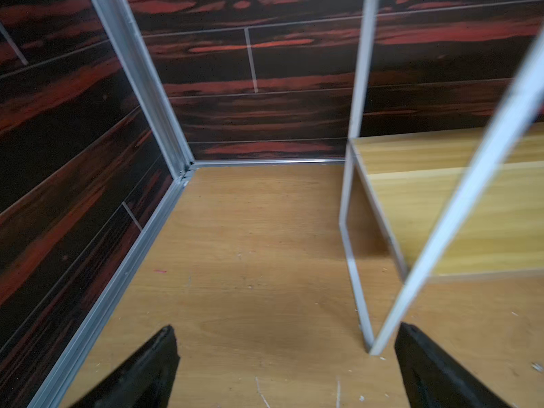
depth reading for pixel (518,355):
0.25m.
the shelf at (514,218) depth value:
0.18m.
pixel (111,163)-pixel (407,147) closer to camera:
Pixel (407,147).
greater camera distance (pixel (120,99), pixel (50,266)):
Pixel (120,99).
